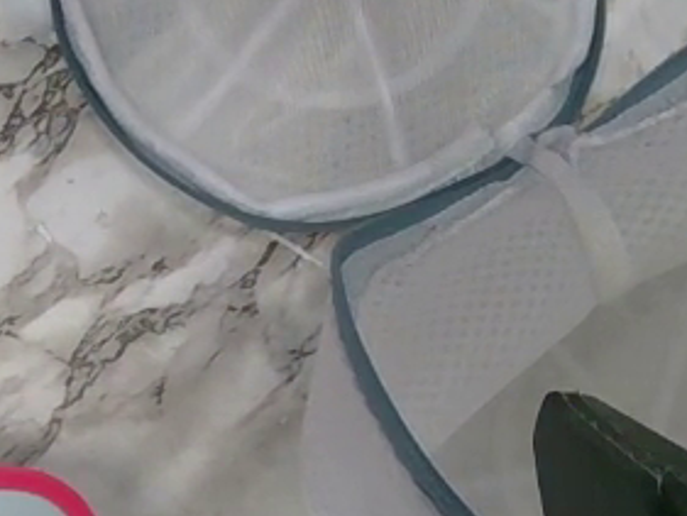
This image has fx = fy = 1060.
### How far do you reckon point (147, 480) is from point (304, 299)? In cm, please.
about 6.8 centimeters

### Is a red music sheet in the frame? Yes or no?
no

### Is point (326, 99) less than 20 centimeters from the camera? Yes or no?
no

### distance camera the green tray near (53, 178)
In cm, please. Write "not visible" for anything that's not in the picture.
not visible

### Does the photo show a round lid? Yes or no?
yes

